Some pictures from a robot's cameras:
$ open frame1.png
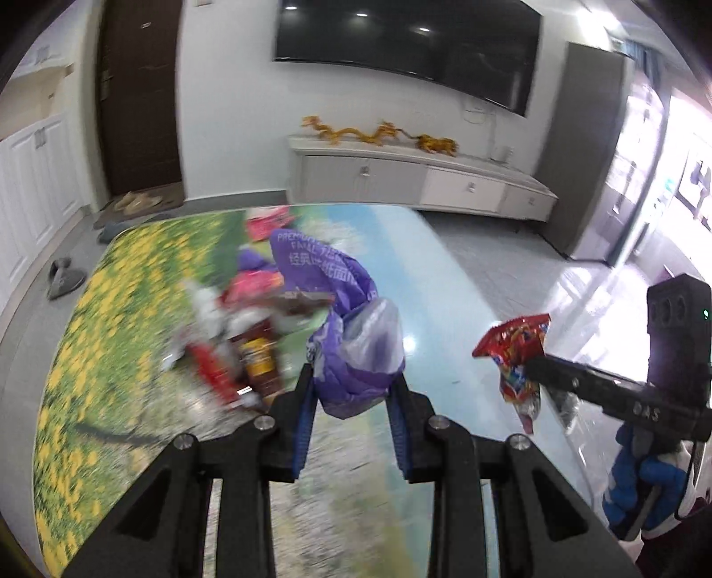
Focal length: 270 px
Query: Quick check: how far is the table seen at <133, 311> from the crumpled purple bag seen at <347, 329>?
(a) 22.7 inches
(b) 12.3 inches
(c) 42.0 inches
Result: b
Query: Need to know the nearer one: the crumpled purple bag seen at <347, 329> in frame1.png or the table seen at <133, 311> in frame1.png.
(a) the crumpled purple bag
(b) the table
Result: a
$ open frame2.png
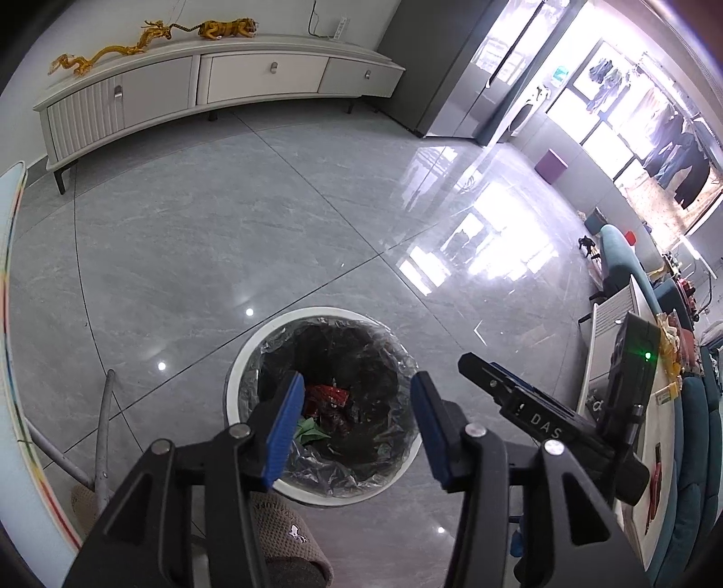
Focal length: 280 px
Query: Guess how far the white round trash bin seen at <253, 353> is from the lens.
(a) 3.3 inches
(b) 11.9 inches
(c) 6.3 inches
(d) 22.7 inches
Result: b
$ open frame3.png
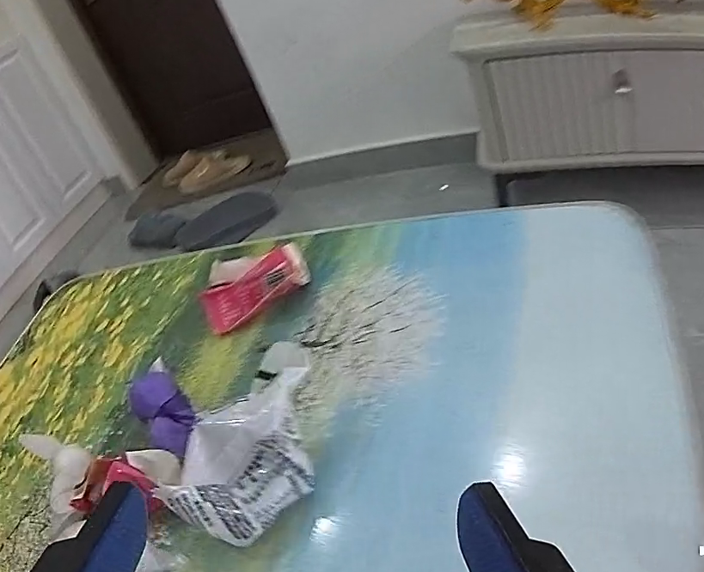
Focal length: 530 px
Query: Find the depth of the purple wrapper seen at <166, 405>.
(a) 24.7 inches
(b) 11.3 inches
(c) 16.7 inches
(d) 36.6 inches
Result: b
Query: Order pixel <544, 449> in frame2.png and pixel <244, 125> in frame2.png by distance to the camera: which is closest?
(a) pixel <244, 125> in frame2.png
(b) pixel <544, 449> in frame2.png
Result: b
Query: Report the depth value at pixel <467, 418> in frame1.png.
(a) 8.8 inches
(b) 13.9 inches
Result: a
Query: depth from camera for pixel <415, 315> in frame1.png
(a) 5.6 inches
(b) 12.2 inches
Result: b
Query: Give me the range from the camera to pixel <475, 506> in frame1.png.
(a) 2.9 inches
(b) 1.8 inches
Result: b
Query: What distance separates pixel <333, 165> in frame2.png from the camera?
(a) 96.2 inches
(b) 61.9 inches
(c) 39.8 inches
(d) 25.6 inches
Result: c
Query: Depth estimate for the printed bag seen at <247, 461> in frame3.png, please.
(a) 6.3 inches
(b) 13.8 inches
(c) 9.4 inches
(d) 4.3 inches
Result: c
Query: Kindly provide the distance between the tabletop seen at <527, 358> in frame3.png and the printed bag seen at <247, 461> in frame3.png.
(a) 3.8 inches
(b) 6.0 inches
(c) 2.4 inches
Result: b
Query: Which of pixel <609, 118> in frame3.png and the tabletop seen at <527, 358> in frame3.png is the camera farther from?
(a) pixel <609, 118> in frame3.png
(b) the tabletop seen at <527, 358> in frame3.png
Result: a
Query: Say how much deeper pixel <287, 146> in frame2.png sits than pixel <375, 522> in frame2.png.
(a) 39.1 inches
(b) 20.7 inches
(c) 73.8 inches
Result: b
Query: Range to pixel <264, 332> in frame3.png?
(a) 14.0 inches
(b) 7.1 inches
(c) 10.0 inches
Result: a
